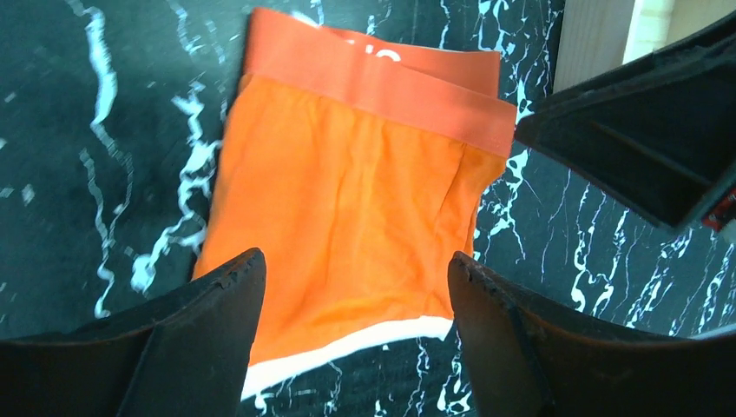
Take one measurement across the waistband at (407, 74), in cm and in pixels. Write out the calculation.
Real size ≈ 15.9 cm
Edge pixels: (249, 23), (515, 109)
Apparent size = √((515 - 249)² + (109 - 23)²) = 280 px
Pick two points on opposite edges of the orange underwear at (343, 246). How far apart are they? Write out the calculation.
Real size ≈ 21.1 cm
Edge pixels: (318, 364), (388, 43)
Apparent size = √((388 - 318)² + (364 - 43)²) = 329 px
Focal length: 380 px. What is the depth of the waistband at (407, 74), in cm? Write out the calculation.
Distance from the camera = focal length × real size / apparent size = 380 × 15.9 / 280 = 21.6 cm
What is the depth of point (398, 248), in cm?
25.0
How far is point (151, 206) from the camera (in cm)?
19.8
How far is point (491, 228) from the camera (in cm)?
29.7
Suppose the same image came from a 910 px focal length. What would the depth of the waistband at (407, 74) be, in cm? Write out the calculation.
Distance from the camera = focal length × real size / apparent size = 910 × 15.9 / 280 = 51.7 cm
